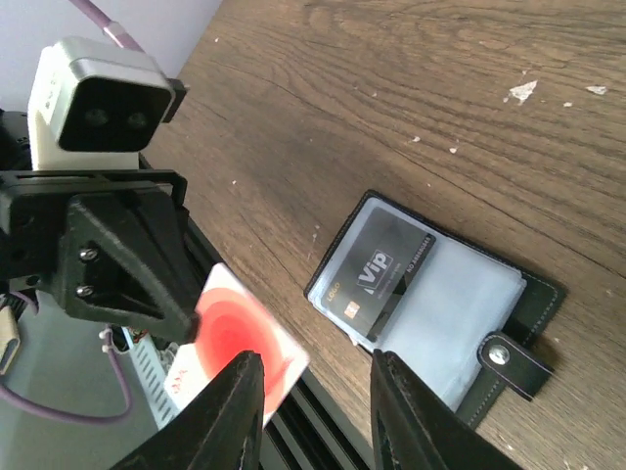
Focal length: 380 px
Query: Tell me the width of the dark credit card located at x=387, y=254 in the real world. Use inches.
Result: ~2.0 inches
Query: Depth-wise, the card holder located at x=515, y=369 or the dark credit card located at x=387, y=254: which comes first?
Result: the card holder
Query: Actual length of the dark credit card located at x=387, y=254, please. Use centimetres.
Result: ~8.5 centimetres
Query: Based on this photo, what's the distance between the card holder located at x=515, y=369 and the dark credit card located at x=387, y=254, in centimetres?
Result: ~10.8 centimetres
